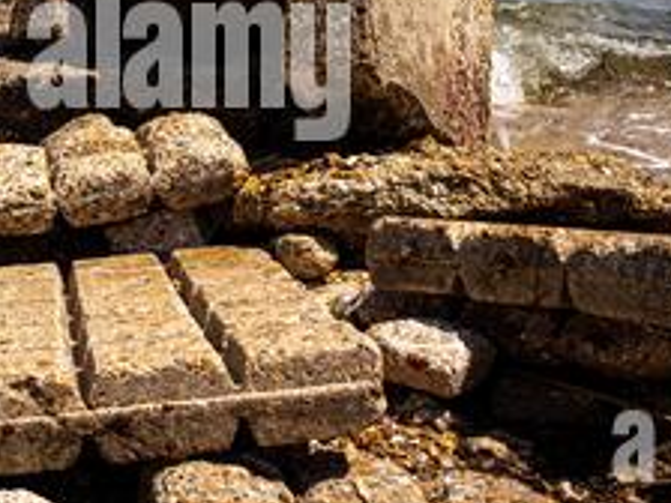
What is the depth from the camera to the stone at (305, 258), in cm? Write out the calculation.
Edge pixels: (274, 257), (339, 257)
True span parallel to the image plane ≈ 22.7 cm
Apparent span = 339 - 274 = 65 px
Focal length ≈ 1140 px
Distance = focal length * true span / apparent span = 1140 * 22.7 / 65 = 398.1 cm
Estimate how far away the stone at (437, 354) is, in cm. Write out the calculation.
Edge pixels: (365, 331), (489, 368)
True span parallel to the image plane ≈ 38.1 cm
Apparent span = sqrt((489 - 365)^2 + (368 - 331)^2) = 129 px
Distance = focal length * true span / apparent span = 1140 * 38.1 / 129 = 336.7 cm
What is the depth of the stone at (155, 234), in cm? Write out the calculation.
Edge pixels: (106, 241), (200, 224)
True span parallel to the image plane ≈ 33.9 cm
Apparent span = sqrt((200 - 106)^2 + (241 - 224)^2) = 96 px
Distance = focal length * true span / apparent span = 1140 * 33.9 / 96 = 402.6 cm
